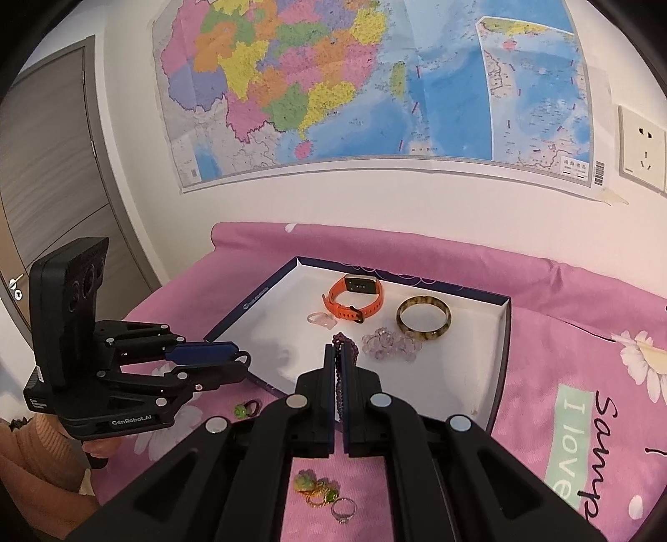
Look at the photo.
estimated depth of the point at column 154, row 235 (millimeters): 1032
camera depth of the point at column 453, row 169 (millimeters): 265
the point at column 152, row 274 depth value (millimeters): 1208
